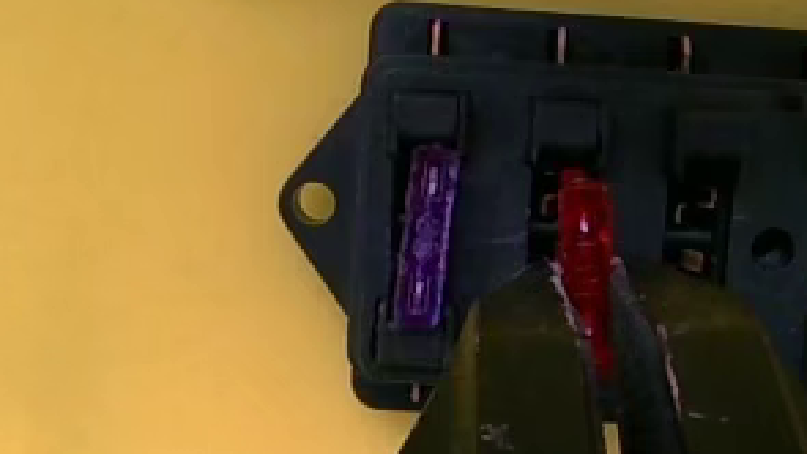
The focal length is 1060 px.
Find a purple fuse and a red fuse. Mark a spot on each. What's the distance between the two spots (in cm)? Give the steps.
Purple fuse: pixel (433, 170), depth ≈ 11.5 cm
Red fuse: pixel (586, 206), depth ≈ 10.9 cm
Offset in the image plane ≈ 1.6 cm
Depth offset = 11.5 - 10.9 = 0.6 cm
Straight-line distance = √(offset in the image plane² + depth offset²) = √(1.6² + 0.6²) = 1.7 cm
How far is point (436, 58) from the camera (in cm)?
11.7
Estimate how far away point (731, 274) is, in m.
0.117
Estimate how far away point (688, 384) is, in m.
0.071
